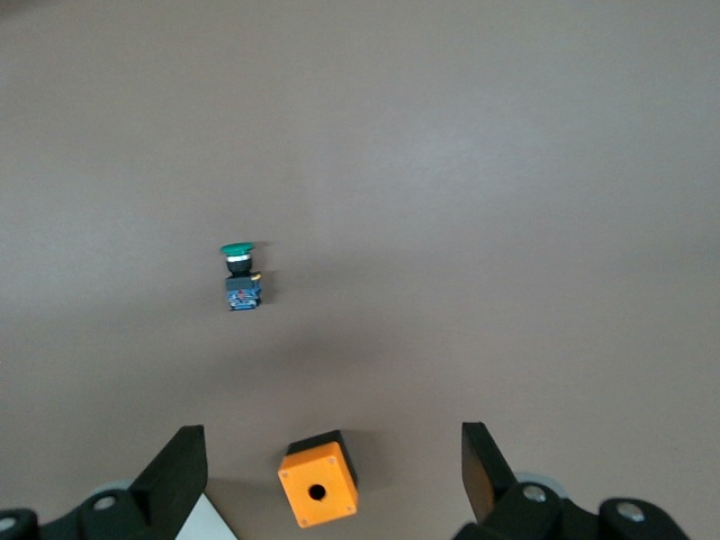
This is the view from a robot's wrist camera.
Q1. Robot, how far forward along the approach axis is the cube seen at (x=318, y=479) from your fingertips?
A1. 32.6 cm.

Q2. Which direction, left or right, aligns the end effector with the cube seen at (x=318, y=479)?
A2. Left.

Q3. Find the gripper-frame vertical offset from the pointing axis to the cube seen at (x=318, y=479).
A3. 22.6 cm down.

